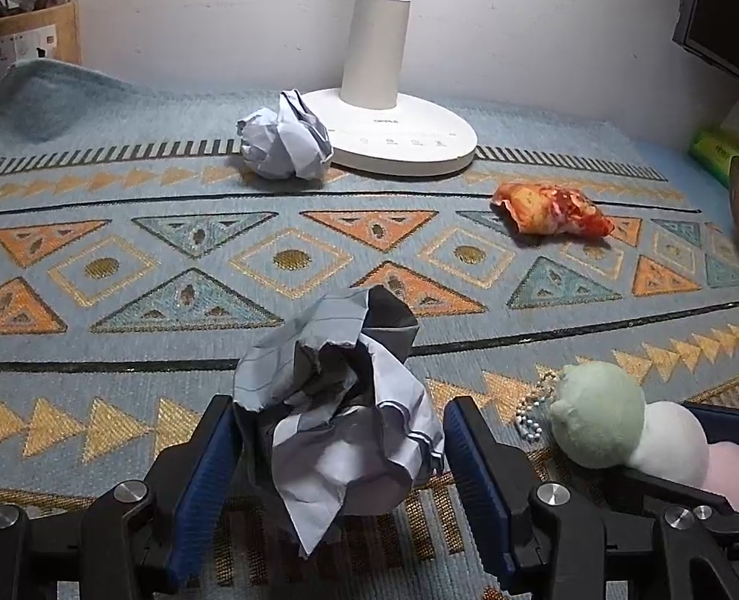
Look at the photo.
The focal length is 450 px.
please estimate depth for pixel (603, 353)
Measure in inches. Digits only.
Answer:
8.2
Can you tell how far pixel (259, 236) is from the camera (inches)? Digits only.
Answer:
9.2
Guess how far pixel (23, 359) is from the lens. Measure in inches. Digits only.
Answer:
5.9
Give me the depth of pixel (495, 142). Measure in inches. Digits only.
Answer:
15.2
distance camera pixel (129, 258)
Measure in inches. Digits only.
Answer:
8.2
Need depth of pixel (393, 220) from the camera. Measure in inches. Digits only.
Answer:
10.4
